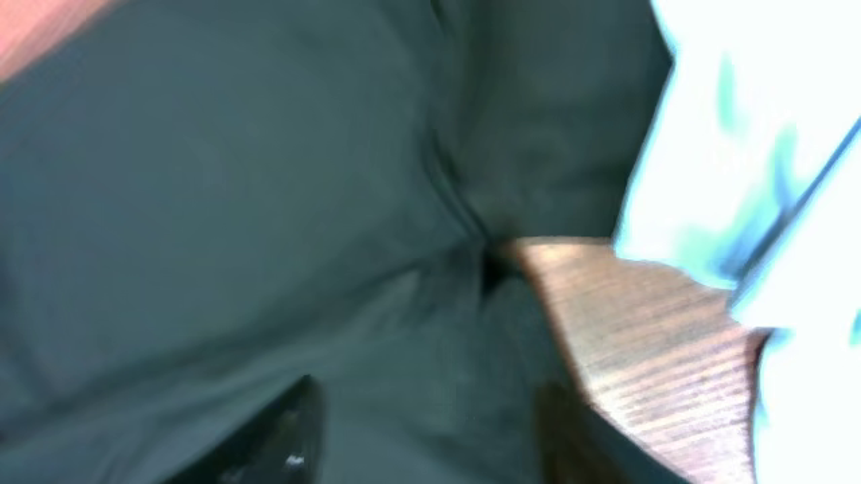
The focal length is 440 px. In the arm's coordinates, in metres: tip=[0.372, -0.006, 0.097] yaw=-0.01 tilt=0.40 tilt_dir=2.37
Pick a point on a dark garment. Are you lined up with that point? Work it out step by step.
Dark garment: at (279, 159)
Where the gripper would land: (494, 289)
Error right in the picture ~ -0.105 m
Error up in the picture ~ 0.055 m
Picture right, in the arm's axes = (cos(yaw), sin(yaw)) = (cos(-0.01), sin(-0.01)) = (1.000, -0.010)
Picture up, in the arm's axes = (-sin(yaw), cos(yaw)) = (0.010, 1.000)
Move = error right * picture right + error up * picture up = -0.105 * (1.000, -0.010) + 0.055 * (0.010, 1.000) = (-0.104, 0.056) m
Target = tip + move = (0.372, -0.006) + (-0.104, 0.056) = (0.268, 0.050) m
Distance to move = sqrt((-0.104)**2 + 0.056**2) = 0.118 m
Lined up (within 0.02 m)? 0.118 >= 0.02, so no
